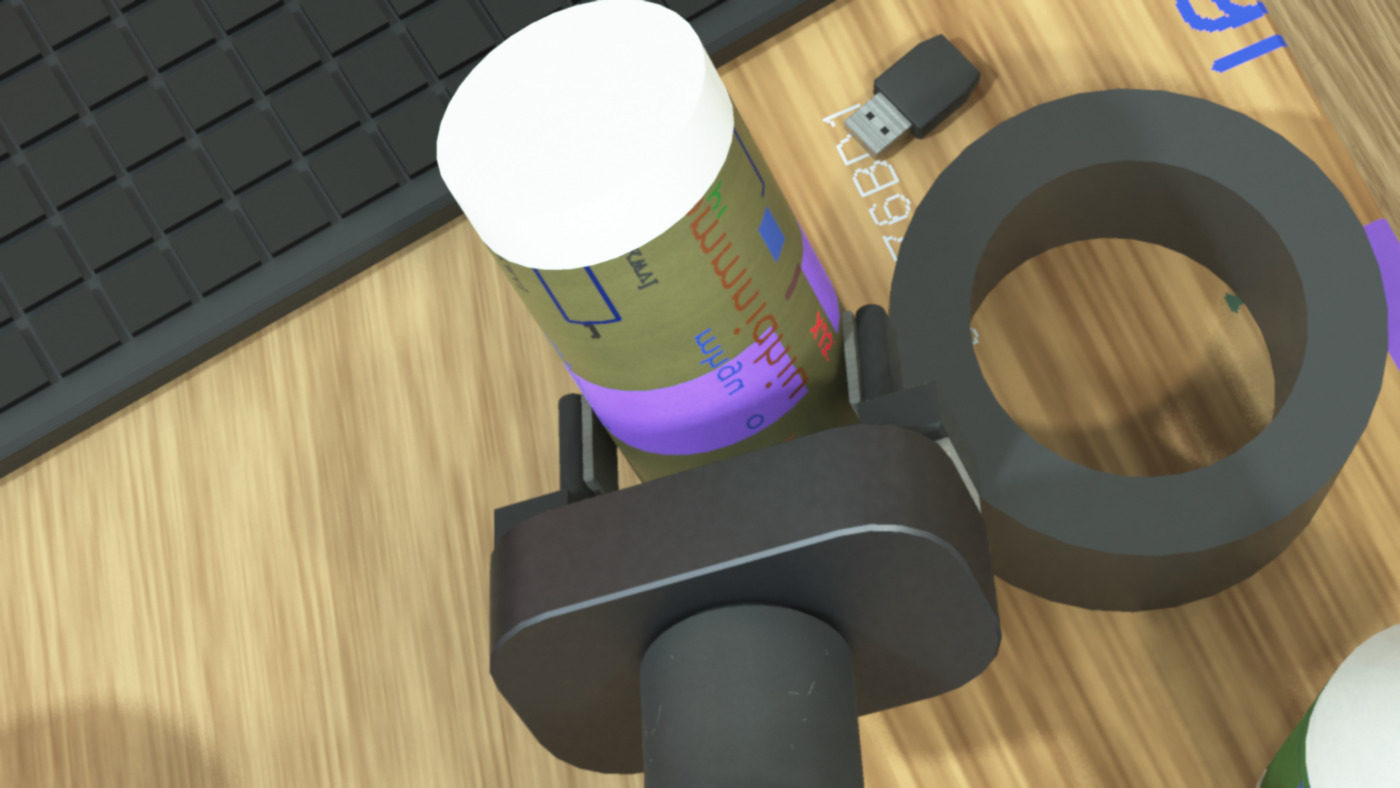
**Say how much deeper the USB stick at (914, 96) sits than the bottle at (647, 236).**
Something like 182 mm.

**From the camera's point of view, is point (607, 150) or point (417, 233) farther away?**
Point (417, 233) is the more distant one.

**Which of point (59, 127) and point (549, 320) is the camera farther from?**
The more distant is point (59, 127).

**How far away does point (1273, 464) sit from the point where this was shot?**
696 mm, roughly.

**distance from camera to point (89, 393)?**
Approximately 741 mm.

**Could you work out the distance between the bottle at (647, 236) and the USB stick at (914, 96)?**
About 197 mm.

**Estimate the camera's range to point (1351, 755).**
Roughly 616 mm from the viewpoint.

**Could you work out the distance between point (59, 127) and point (549, 320)?**
About 202 mm, straight-line.

